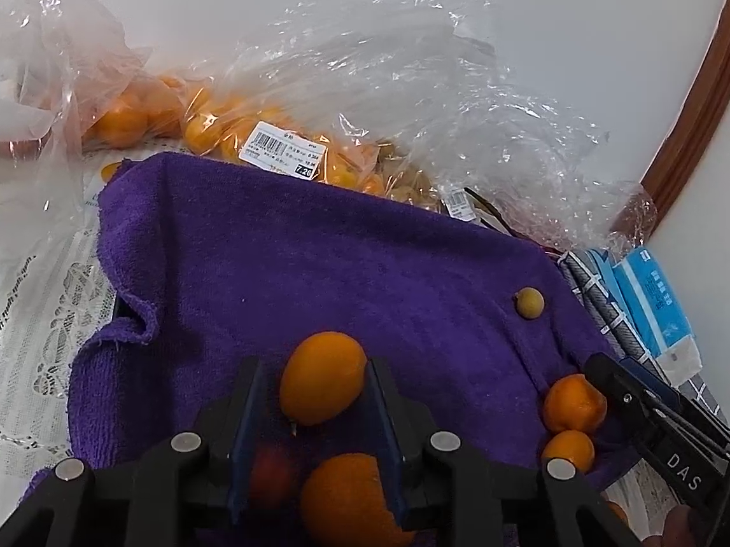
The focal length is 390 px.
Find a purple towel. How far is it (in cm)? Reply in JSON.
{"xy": [226, 261], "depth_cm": 20.5}
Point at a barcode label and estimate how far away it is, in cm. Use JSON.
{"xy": [273, 149], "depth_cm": 28.2}
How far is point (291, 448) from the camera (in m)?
0.144
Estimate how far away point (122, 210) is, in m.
0.162
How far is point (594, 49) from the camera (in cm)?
34.7
